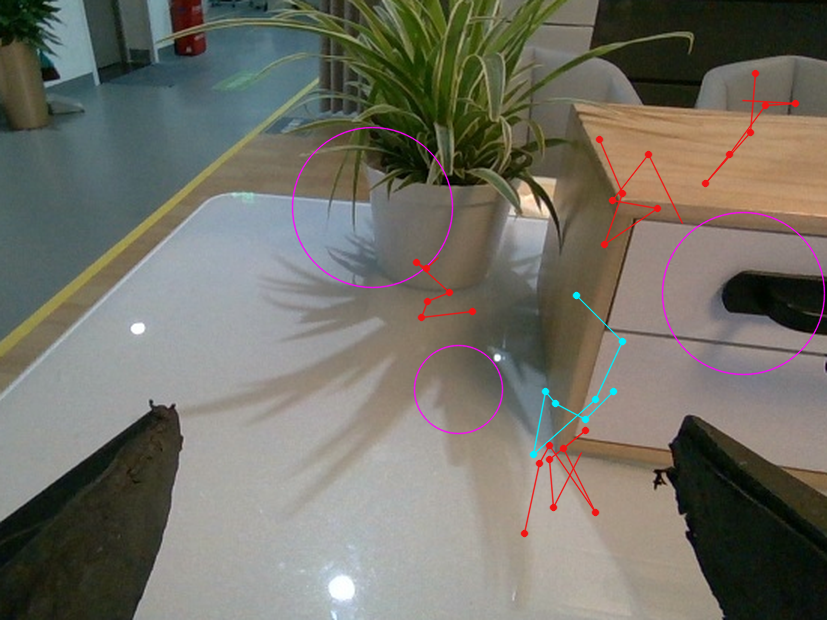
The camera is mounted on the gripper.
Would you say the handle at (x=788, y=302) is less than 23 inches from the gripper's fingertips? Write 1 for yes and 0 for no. 1
